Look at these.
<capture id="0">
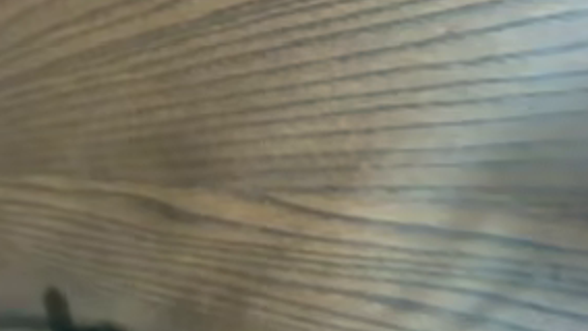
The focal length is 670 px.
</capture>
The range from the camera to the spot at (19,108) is 35.6 centimetres.
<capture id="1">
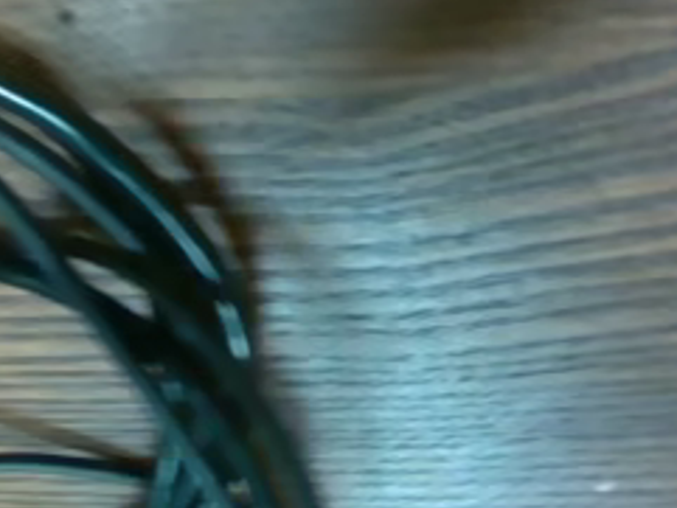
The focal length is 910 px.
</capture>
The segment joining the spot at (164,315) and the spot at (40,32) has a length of 4.8 centimetres.
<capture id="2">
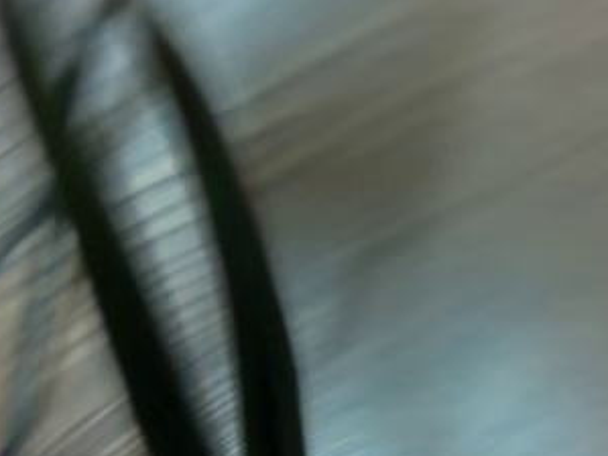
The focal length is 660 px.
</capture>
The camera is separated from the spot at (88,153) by 23.5 centimetres.
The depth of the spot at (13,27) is 22.4 centimetres.
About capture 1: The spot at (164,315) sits 14.2 centimetres from the camera.
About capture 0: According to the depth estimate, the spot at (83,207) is 34.1 centimetres from the camera.
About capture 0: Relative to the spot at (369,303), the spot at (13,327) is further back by 10.3 centimetres.
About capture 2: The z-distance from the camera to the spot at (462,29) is 23.2 centimetres.
